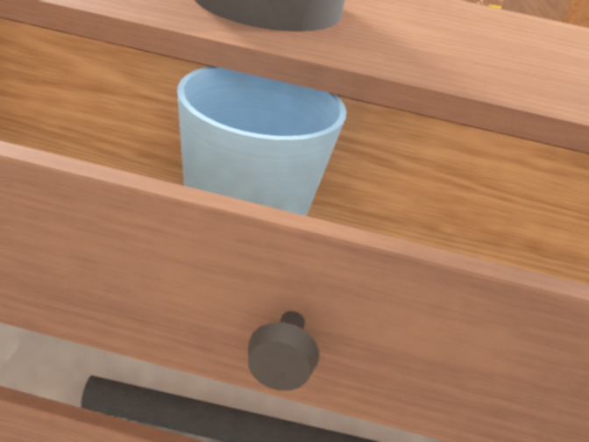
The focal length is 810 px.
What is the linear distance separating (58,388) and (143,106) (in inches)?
9.68

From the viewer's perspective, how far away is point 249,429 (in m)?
0.570

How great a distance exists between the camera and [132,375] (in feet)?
2.049

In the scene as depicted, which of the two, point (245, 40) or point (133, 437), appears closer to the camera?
point (245, 40)

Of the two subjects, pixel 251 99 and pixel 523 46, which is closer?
pixel 251 99

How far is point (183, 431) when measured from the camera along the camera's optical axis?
1.892ft

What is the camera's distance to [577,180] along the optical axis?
449 mm

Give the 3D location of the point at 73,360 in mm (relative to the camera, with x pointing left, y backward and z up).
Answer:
(173, -628, -109)

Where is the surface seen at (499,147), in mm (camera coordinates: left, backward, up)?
(-113, -448, 41)

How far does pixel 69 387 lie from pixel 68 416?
0.136 metres

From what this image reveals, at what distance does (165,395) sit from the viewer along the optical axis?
579 millimetres

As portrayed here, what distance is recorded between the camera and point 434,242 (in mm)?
470

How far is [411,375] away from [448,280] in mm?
50

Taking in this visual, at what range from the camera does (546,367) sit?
312 mm

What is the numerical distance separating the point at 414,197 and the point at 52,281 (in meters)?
0.223

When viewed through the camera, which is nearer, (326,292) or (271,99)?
(326,292)

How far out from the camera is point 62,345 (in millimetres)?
639
